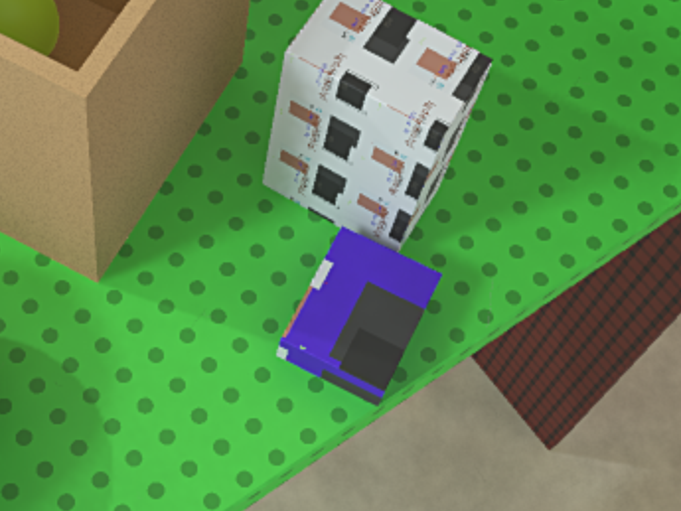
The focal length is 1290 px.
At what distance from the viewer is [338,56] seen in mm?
740

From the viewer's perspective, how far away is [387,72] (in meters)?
0.740

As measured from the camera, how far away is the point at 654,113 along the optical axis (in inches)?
37.23

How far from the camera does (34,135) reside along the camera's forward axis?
0.692m

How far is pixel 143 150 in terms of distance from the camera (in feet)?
2.559

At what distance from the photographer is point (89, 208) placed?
2.420ft

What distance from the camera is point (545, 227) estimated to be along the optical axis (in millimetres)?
892
